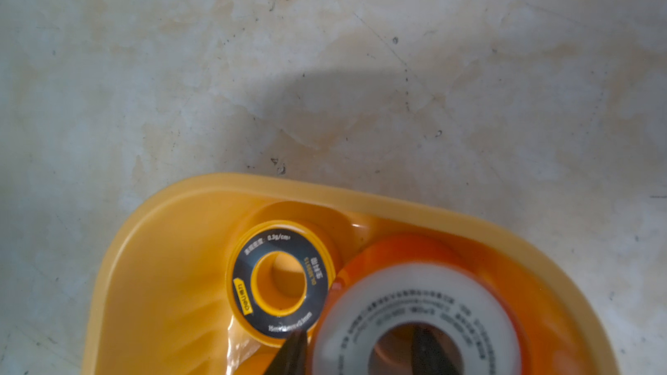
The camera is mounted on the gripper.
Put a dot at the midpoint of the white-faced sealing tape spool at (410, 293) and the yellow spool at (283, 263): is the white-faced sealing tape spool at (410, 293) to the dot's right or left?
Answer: right
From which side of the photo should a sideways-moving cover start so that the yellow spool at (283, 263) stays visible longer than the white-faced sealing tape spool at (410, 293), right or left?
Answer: right
